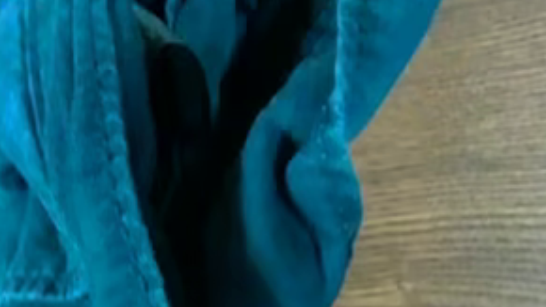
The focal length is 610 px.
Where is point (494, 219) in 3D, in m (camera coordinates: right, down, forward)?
(0.073, 0.022, 0.218)

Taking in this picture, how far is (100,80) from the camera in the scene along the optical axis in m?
0.099

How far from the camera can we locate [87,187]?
9.4 cm

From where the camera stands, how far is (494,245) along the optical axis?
0.715 ft

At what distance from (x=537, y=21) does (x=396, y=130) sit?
0.056m

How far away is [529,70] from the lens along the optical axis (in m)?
0.215

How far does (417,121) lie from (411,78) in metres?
0.015

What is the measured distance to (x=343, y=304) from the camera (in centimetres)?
23.2

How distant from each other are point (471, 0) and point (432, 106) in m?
0.037

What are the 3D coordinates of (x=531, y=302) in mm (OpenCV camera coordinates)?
(84, 49, 215)

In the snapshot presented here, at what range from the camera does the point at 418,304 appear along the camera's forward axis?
0.225m

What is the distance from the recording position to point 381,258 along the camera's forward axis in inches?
8.97

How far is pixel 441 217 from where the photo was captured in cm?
22.3

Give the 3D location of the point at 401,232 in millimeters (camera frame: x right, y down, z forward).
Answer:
(45, 28, 226)

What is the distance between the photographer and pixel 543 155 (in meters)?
0.214
